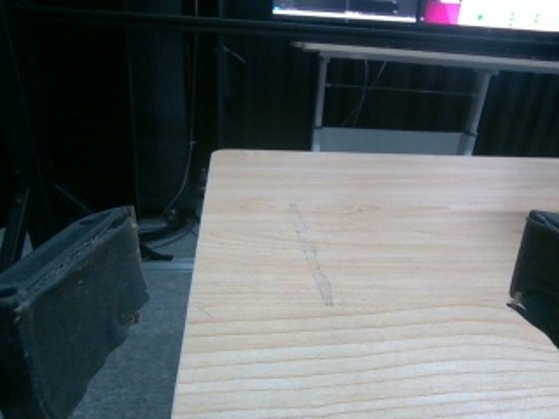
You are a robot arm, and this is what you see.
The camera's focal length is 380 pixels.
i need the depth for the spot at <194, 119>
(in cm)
121.1 cm
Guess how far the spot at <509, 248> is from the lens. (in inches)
11.4 in
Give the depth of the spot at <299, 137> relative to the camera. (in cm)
132.7 cm
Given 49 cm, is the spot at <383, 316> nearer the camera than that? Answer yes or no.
yes
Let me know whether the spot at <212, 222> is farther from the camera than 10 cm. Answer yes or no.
yes
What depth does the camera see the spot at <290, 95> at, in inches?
49.6 in
